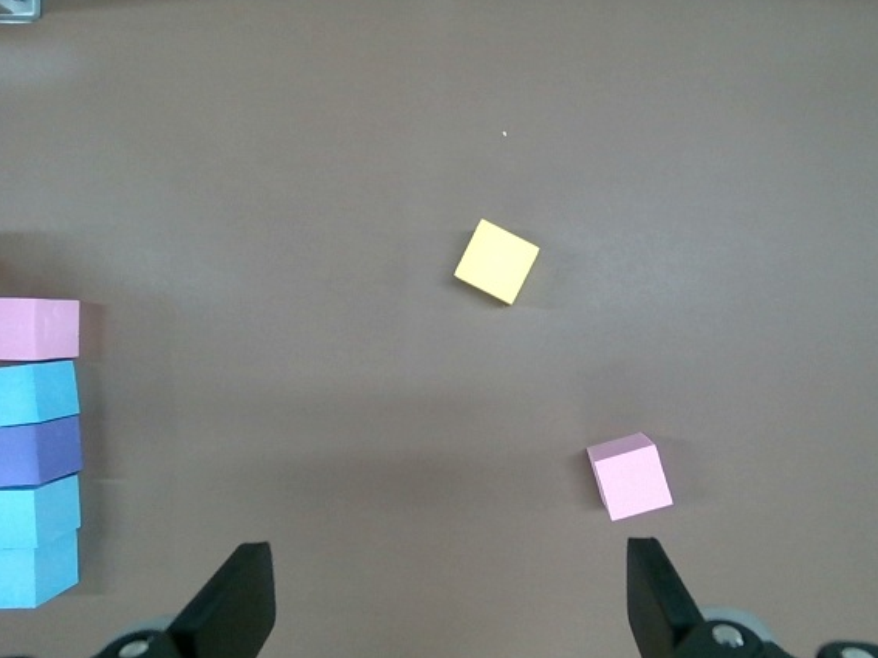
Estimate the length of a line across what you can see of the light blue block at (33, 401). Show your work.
Physical span ≈ 6.1 cm
Endpoints: (30, 363), (36, 423)
Apparent span = √((36 − 30)² + (423 − 363)²) = 60 px
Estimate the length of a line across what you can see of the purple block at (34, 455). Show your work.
Physical span ≈ 6.2 cm
Endpoints: (30, 424), (39, 484)
Apparent span = √((39 − 30)² + (484 − 424)²) = 61 px
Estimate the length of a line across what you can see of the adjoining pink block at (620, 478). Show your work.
Physical span ≈ 6.3 cm
Endpoints: (597, 485), (661, 466)
Apparent span = √((661 − 597)² + (485 − 466)²) = 67 px
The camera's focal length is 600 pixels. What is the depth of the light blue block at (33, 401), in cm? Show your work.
Distance from the camera = focal length × physical span ÷ apparent span = 600 × 6.1 ÷ 60 = 61.0 cm
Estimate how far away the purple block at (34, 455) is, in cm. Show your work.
Distance from the camera = focal length × physical span ÷ apparent span = 600 × 6.2 ÷ 61 = 61.0 cm
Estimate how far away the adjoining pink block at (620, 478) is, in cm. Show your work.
Distance from the camera = focal length × physical span ÷ apparent span = 600 × 6.3 ÷ 67 = 56.4 cm
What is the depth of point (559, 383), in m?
0.628
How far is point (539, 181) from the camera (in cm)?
62.2
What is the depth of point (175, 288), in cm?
64.6
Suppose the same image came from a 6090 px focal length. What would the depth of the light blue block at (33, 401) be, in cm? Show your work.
Distance from the camera = focal length × physical span ÷ apparent span = 6090 × 6.1 ÷ 60 = 619.1 cm
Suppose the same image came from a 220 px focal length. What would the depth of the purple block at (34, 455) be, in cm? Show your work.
Distance from the camera = focal length × physical span ÷ apparent span = 220 × 6.2 ÷ 61 = 22.4 cm
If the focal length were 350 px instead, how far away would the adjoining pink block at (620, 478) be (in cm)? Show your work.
Distance from the camera = focal length × physical span ÷ apparent span = 350 × 6.3 ÷ 67 = 32.9 cm
